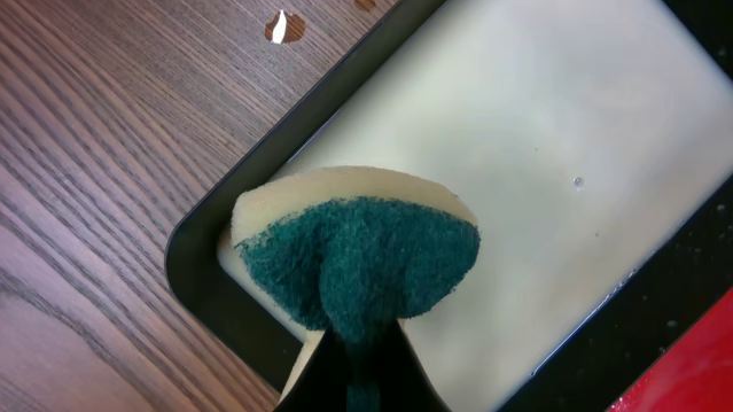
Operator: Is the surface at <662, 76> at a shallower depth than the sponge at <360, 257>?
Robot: nope
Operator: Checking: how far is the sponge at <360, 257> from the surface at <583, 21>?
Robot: around 18.7 cm
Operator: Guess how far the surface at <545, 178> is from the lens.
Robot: around 19.2 cm
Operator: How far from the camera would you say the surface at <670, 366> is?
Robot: around 20.2 cm
